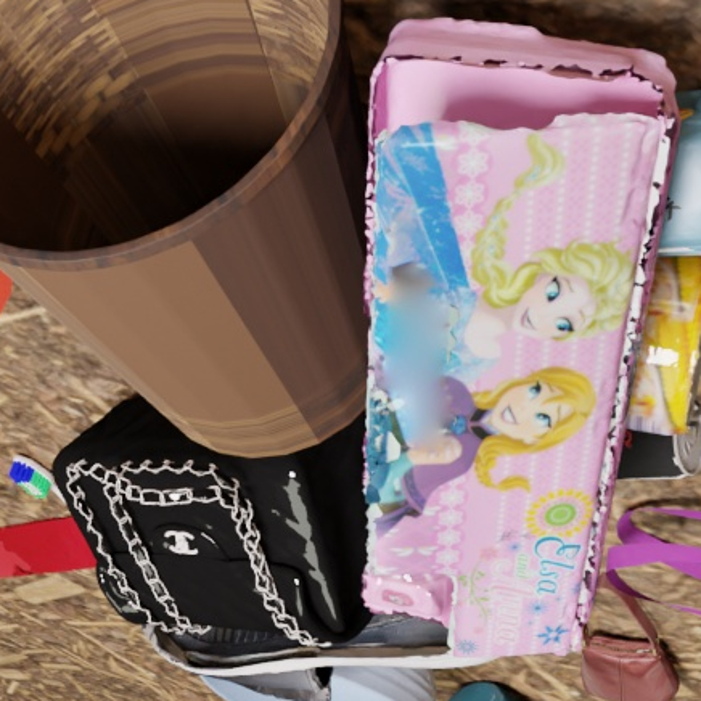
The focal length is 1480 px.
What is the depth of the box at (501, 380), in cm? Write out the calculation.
Opposite edges: (525, 26), (497, 658)
Actual span ≈ 20.0 cm
Span in pixels = √((525 - 497)² + (658 - 26)²) = 633 px
Depth = focal length · actual span / span in pixels = 1480 · 20.0 / 633 = 46.8 cm
